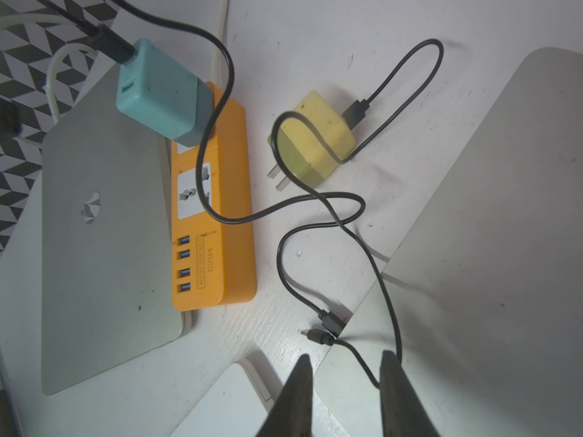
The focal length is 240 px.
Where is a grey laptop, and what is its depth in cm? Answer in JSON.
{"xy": [110, 316], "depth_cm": 22.8}
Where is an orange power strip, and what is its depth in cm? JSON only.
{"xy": [214, 278], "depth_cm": 16.1}
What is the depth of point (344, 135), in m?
0.150
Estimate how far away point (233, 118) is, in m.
0.197
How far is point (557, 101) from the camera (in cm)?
12.1
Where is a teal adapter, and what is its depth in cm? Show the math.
Position in the image: (163, 96)
Edge pixels: (145, 125), (184, 67)
Apparent size = sqrt((184 - 145)**2 + (125 - 67)**2) = 70 px
True size ~ 4.4 cm
Depth = focal length * true size / apparent size = 240 * 4.4 / 70 = 15.1 cm
